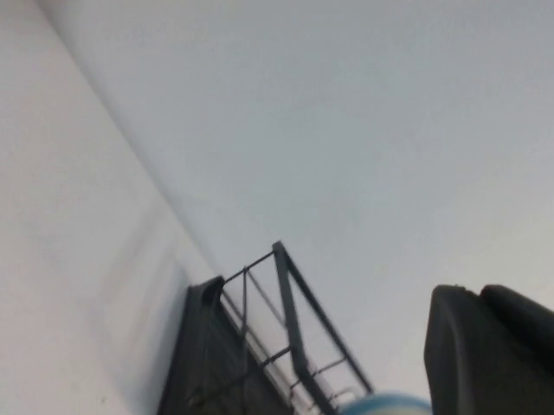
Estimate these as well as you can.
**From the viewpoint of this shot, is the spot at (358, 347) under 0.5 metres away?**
no

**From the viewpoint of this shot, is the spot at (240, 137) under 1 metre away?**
yes

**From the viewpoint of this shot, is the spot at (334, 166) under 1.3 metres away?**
yes

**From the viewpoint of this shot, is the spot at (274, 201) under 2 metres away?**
yes

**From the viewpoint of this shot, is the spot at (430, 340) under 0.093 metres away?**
no

